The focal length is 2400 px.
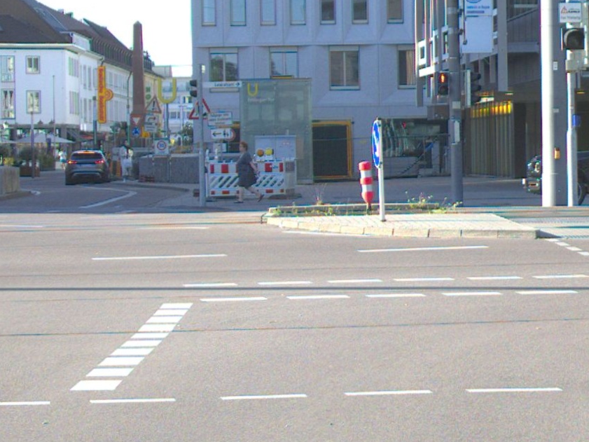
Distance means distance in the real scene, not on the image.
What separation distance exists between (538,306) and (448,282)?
3032 millimetres

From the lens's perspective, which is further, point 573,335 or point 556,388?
point 573,335

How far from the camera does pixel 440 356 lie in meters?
15.6

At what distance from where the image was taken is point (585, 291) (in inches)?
840

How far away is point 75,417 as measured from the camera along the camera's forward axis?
1256cm

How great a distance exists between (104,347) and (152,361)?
1.15 metres

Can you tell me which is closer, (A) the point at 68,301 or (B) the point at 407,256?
(A) the point at 68,301

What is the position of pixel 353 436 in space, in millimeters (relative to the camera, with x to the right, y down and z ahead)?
(285, 1034, 11663)

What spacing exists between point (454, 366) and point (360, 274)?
875 centimetres

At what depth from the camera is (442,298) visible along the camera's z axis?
67.1ft

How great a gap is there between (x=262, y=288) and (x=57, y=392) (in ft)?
28.0

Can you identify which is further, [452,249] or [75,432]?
[452,249]

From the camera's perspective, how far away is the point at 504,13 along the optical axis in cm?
6657

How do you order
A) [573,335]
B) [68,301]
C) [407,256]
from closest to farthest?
[573,335] < [68,301] < [407,256]

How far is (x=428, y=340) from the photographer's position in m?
16.8

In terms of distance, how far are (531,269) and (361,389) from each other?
10759 millimetres

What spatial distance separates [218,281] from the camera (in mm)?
23099

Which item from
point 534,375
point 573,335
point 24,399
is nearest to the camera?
point 24,399

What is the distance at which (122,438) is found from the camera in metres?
11.8

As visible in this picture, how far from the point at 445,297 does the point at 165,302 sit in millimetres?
2418

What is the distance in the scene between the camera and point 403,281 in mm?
22826

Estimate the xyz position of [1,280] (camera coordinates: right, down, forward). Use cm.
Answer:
(-285, 57, 2355)

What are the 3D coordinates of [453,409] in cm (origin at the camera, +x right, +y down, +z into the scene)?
(85, 100, 1279)
